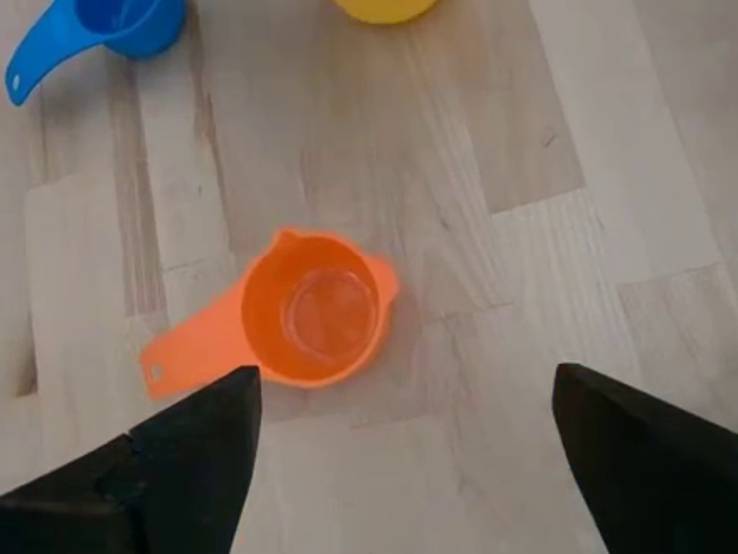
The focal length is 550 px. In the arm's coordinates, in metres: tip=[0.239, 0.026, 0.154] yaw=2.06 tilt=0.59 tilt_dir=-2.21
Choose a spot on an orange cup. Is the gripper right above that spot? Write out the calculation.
Orange cup: pixel (309, 315)
Going straight down, the gripper lands at: (470, 386)
Gap right in the picture ≈ -0.081 m
Gap up in the picture ≈ 0.037 m
Picture right, in the arm's axes = (cos(yaw), sin(yaw)) = (cos(2.06), sin(2.06)) = (-0.470, 0.883)
Picture up, in the arm's axes = (-sin(yaw), cos(yaw)) = (-0.883, -0.470)
Move = gap right × picture right + gap up × picture up = -0.081 × (-0.470, 0.883) + 0.037 × (-0.883, -0.470) = (0.005, -0.089) m
Target = tip + move = (0.239, 0.026) + (0.005, -0.089) = (0.244, -0.063) m
Distance to move = √(0.005² + (-0.089)²) = 0.089 m
Lined up (within 0.02 m)? 0.089 ≥ 0.02, so no
